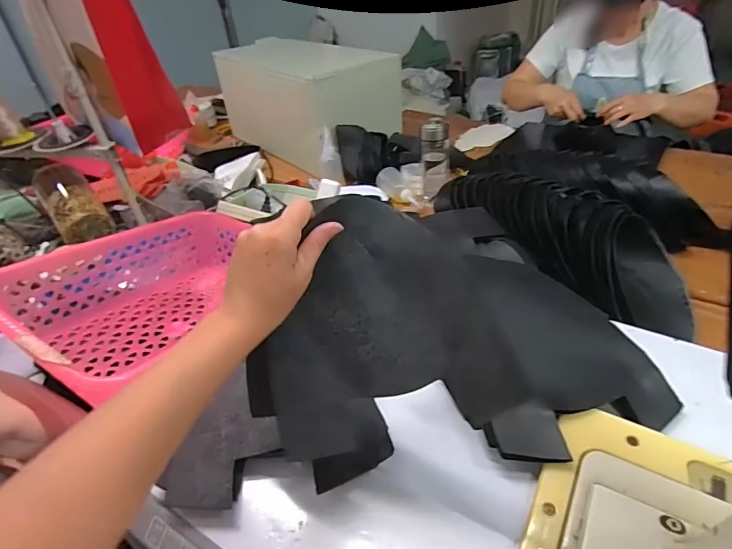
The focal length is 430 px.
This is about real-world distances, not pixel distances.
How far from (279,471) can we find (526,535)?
0.843 ft

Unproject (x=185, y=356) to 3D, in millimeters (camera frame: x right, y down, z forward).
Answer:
(-126, 57, 303)

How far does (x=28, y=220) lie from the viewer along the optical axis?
3.388ft

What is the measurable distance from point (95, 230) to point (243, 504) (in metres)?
0.739

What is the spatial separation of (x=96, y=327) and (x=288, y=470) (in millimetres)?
434

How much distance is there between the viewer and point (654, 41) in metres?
1.255

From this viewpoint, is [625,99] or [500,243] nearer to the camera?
[500,243]

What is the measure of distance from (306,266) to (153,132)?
724 mm

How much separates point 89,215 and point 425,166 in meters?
0.738

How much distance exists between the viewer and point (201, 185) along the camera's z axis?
114.0 centimetres

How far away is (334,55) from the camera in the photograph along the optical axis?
116.3cm

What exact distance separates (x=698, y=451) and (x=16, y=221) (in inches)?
52.71

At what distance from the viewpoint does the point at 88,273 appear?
712mm

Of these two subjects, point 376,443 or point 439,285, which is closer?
point 439,285

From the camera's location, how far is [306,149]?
4.261ft

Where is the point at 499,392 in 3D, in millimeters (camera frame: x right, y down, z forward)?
(106, 93, 344)

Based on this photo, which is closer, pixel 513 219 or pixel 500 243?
pixel 500 243

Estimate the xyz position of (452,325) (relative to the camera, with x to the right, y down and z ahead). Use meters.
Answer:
(0.071, 0.042, 0.357)

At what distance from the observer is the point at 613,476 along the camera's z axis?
0.417 m

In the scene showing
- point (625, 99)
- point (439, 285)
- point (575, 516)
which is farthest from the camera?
point (625, 99)

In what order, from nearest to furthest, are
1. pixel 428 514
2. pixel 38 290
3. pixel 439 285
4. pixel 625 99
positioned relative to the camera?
pixel 439 285, pixel 428 514, pixel 38 290, pixel 625 99

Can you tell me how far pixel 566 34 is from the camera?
133.8cm

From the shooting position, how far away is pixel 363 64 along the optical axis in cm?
110.3
